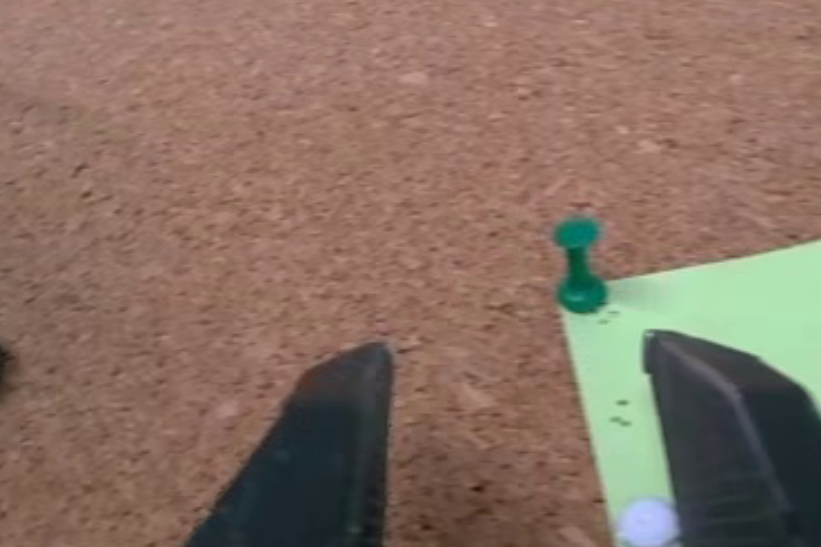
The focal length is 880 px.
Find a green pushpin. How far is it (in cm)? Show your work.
Pixel: (584, 287)
Opposite edges: (578, 216), (582, 312)
Size in the image = sqrt((582 - 578)^2 + (312 - 216)^2) = 96 px
Real size: about 1.4 cm
Distance = focal length * real size / size in the image = 880 * 1.4 / 96 = 12.8 cm
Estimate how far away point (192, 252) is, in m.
0.154
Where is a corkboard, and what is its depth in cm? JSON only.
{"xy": [292, 125], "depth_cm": 17.7}
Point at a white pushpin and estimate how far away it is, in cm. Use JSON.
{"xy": [648, 530], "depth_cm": 9.6}
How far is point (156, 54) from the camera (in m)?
0.208
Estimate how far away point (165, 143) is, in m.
0.180
